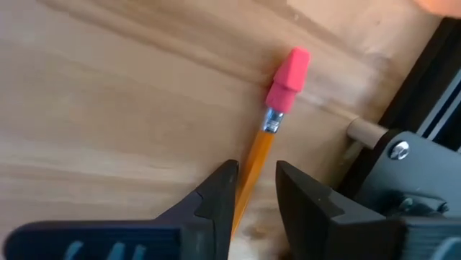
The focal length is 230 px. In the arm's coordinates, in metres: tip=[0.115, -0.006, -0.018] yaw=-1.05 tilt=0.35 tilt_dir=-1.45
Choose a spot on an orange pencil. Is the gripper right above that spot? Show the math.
Orange pencil: at (257, 147)
Going straight down, the gripper lands at: (257, 170)
Error right in the image ≈ -0.002 m
Error up in the image ≈ 0.014 m
Image right, in the arm's axes = (cos(yaw), sin(yaw)) = (cos(-1.05), sin(-1.05)) = (0.498, -0.867)
Image up, in the arm's axes = (-sin(yaw), cos(yaw)) = (0.867, 0.498)
Move = error right × image right + error up × image up = -0.002 × (0.498, -0.867) + 0.014 × (0.867, 0.498) = (0.011, 0.009) m
Target = tip + move = (0.115, -0.006) + (0.011, 0.009) = (0.126, 0.003) m
Length of the move = √(0.011² + 0.009²) = 0.014 m
Lined up (within 0.02 m)? 0.014 < 0.02, so yes
